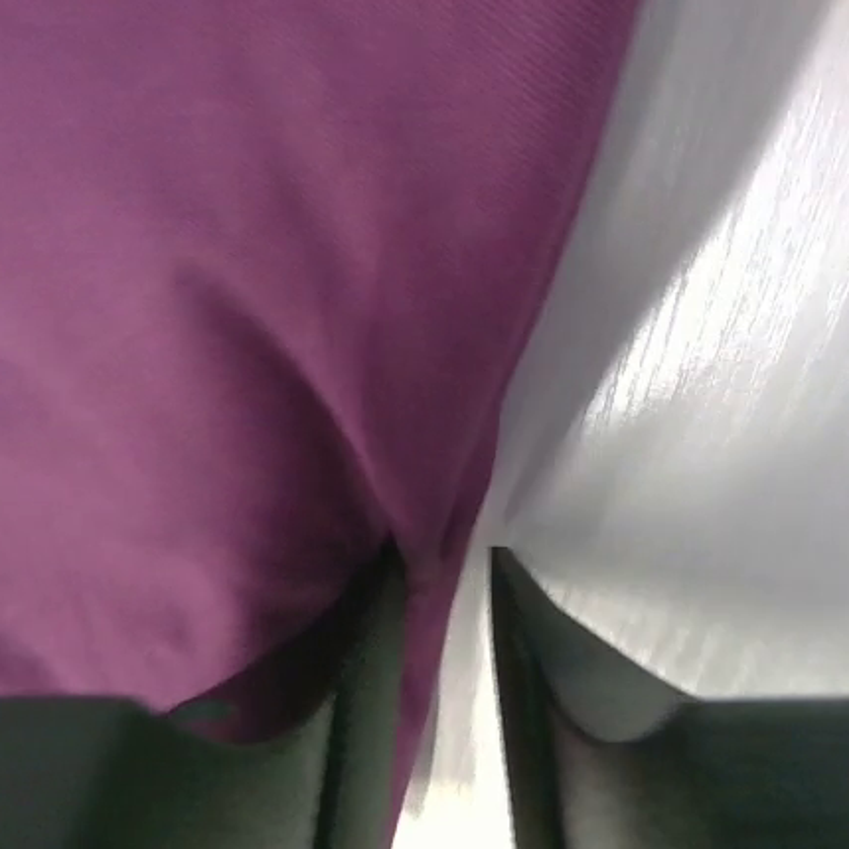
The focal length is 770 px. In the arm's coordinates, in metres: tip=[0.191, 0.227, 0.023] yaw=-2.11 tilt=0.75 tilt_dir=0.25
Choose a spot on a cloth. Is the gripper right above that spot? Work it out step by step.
Cloth: at (190, 275)
Spot straight below the gripper: (445, 574)
Gap right in the image ≈ -0.033 m
Gap up in the image ≈ 0.057 m
Image right, in the arm's axes = (cos(yaw), sin(yaw)) = (cos(-2.11), sin(-2.11)) = (-0.513, -0.858)
Image up, in the arm's axes = (-sin(yaw), cos(yaw)) = (0.858, -0.513)
Move = gap right * image right + gap up * image up = -0.033 * (-0.513, -0.858) + 0.057 * (0.858, -0.513) = (0.066, -0.001) m
Target = tip + move = (0.191, 0.227) + (0.066, -0.001) = (0.257, 0.226) m
Distance to move = sqrt(0.066^2 + (-0.001)^2) = 0.066 m
Lined up (within 0.02 m)? 0.066 >= 0.02, so no
